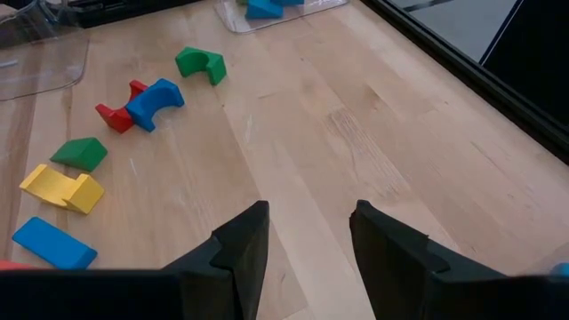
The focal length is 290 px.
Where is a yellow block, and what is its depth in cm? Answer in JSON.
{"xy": [74, 195], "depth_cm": 27.0}
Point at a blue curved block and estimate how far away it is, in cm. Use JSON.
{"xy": [161, 97], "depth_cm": 36.0}
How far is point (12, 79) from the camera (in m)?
0.42
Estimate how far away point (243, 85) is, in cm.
39.2
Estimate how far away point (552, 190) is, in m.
0.28
